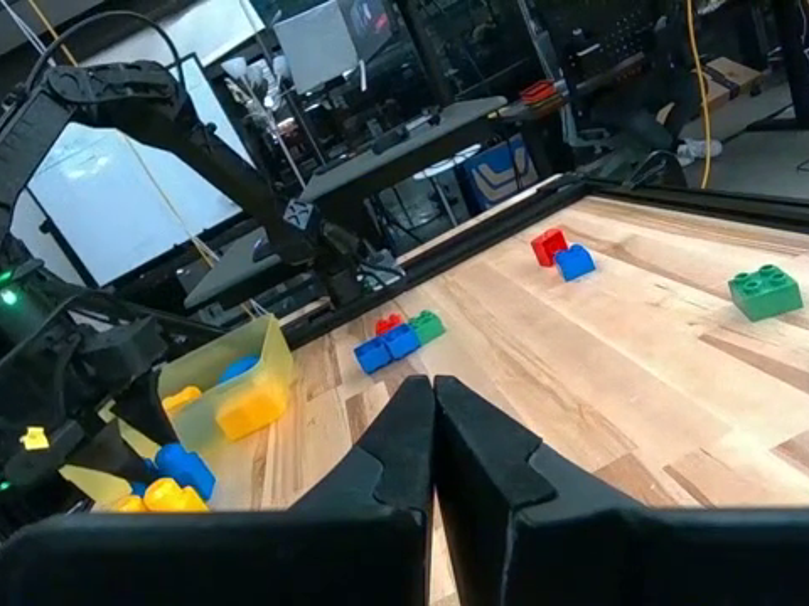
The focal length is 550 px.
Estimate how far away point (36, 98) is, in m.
0.485
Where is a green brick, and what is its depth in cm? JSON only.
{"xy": [766, 293], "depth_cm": 36.2}
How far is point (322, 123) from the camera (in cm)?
351.4
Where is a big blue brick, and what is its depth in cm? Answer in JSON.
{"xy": [181, 465], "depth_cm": 49.2}
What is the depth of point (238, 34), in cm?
353.2
